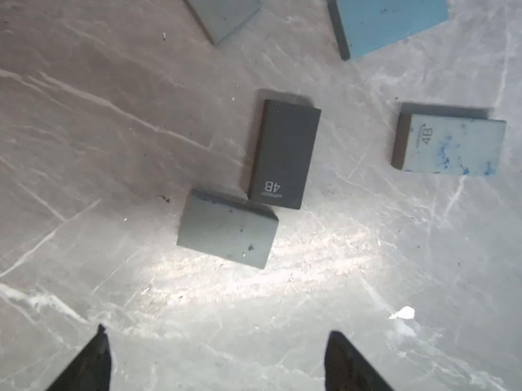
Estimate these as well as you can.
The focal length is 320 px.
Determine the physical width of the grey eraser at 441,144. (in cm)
2.4 cm
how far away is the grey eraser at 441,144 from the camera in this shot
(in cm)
14.4 cm
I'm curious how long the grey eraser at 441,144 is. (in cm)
4.7 cm
